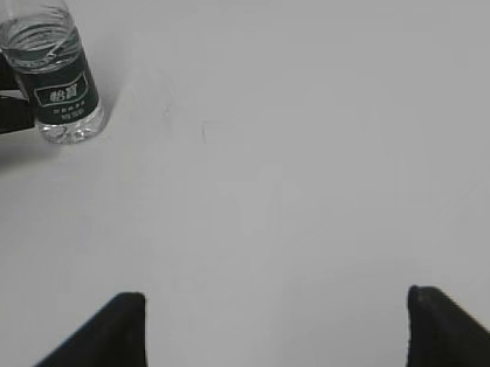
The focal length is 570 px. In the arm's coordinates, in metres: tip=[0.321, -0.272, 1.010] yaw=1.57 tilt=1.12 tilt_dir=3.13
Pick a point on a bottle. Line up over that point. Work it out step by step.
Bottle: pixel (33, 21)
Spot straight below the gripper: below the image
Error right in the image ≈ -0.167 m
Error up in the image ≈ 0.319 m
Image right, in the arm's axes = (cos(yaw), sin(yaw)) = (cos(1.57), sin(1.57)) = (0.001, 1.000)
Image up, in the arm's axes = (-sin(yaw), cos(yaw)) = (-1.000, 0.001)
Move = error right × image right + error up × image up = -0.167 × (0.001, 1.000) + 0.319 × (-1.000, 0.001) = (-0.319, -0.167) m
New position = tip + move = (0.321, -0.272) + (-0.319, -0.167) = (0.002, -0.439) m
Length of the move = √((-0.319)² + (-0.167)²) = 0.360 m
Lined up already (within 0.02 m)? 0.360 ≥ 0.02, so no
